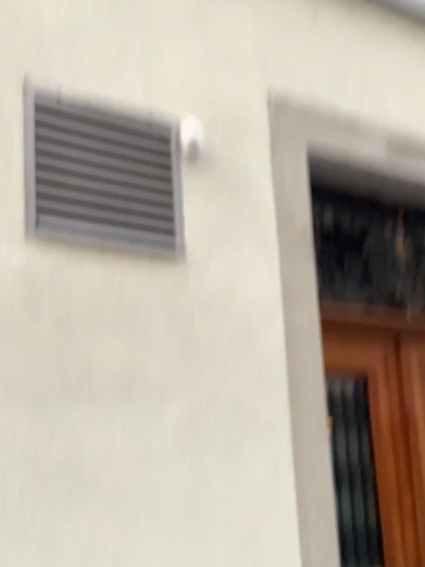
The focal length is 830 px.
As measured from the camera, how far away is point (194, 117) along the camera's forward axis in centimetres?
306

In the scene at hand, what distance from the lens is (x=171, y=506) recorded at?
2.61 m

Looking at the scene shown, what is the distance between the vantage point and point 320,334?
3.59 meters

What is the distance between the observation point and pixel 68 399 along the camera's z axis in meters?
2.47

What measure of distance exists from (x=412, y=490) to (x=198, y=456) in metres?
1.48

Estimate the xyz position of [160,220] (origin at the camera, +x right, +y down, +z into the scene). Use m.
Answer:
(-0.18, -0.22, 2.88)

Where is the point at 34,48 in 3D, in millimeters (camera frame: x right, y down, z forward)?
(-572, -754, 2675)

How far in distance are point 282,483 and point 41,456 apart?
0.93 metres

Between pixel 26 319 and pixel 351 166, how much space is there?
1774 mm

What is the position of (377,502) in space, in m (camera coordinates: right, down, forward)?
(0.74, 0.98, 3.67)

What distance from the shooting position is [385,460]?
374cm

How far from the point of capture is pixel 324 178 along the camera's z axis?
3733mm

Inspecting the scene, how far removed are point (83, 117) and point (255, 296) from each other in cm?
88

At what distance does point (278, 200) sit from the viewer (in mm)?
3189

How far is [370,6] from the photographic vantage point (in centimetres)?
387

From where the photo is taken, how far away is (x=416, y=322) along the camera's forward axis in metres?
4.00
